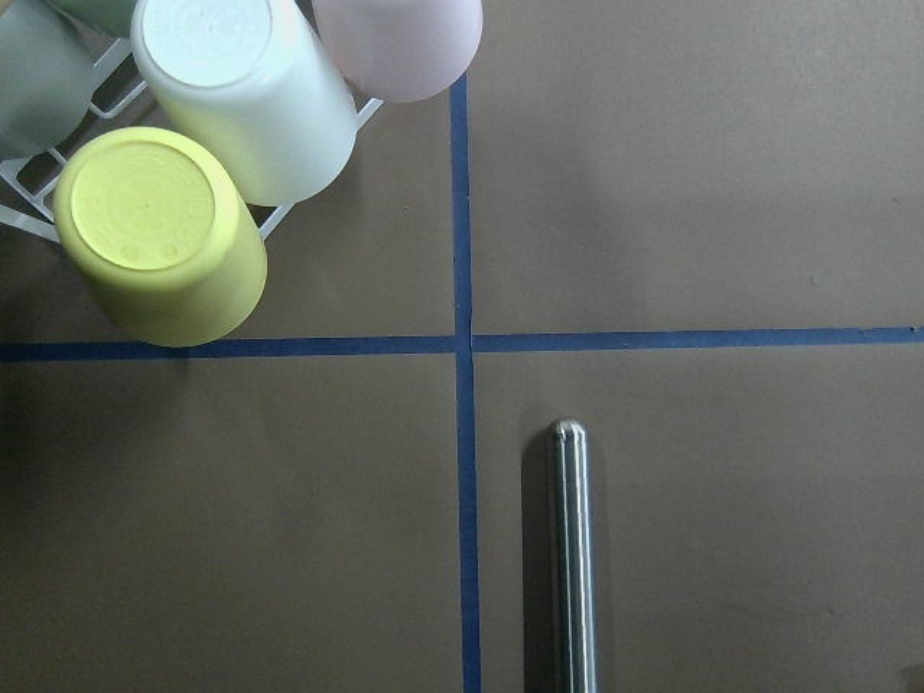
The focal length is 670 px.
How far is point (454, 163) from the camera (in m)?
0.386
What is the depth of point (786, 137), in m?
0.397
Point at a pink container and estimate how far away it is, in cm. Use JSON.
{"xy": [399, 49], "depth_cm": 27.2}
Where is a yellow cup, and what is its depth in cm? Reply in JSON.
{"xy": [155, 224], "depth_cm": 22.1}
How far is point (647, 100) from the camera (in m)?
0.394
